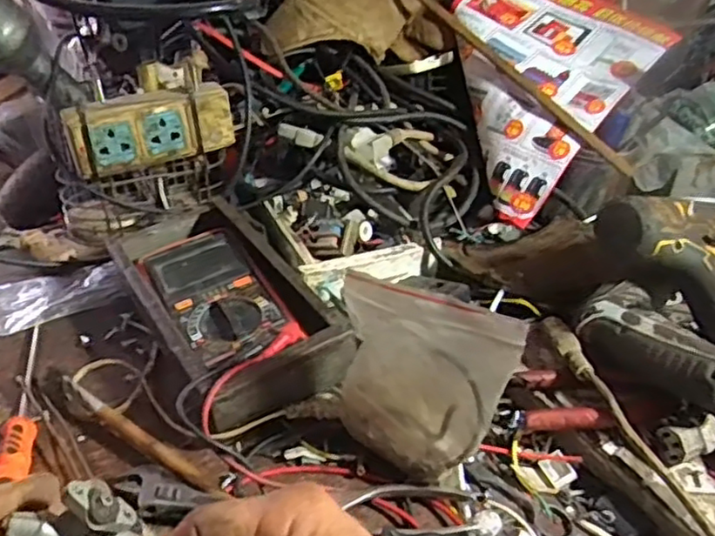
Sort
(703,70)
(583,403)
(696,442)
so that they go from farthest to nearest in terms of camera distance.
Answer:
1. (703,70)
2. (583,403)
3. (696,442)

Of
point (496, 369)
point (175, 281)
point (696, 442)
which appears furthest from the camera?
point (175, 281)

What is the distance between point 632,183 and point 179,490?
51.0cm

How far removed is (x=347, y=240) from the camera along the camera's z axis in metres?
0.59

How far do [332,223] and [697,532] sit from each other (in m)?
0.35

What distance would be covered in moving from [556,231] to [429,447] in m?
0.29

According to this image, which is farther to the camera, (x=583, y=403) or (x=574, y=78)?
(x=574, y=78)

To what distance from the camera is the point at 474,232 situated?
2.332ft

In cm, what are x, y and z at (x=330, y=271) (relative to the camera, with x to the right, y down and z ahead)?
(-2.2, 0.3, 55.4)

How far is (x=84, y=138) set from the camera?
0.54m

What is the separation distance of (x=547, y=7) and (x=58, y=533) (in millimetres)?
695

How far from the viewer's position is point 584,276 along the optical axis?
0.55m

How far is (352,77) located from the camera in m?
0.69

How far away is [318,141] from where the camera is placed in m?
0.63

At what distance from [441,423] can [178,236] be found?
0.951ft

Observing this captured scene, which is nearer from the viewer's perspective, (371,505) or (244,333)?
(371,505)

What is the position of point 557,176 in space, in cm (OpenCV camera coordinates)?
(17.9, -8.2, 60.7)

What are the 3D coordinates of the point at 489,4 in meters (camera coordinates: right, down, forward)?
(0.142, -0.284, 0.732)

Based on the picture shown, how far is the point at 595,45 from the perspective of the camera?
2.282 ft

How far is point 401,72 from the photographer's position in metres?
0.70

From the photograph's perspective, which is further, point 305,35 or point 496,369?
point 305,35

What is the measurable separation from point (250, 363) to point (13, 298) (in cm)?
24.5

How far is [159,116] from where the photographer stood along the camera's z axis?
0.56 metres
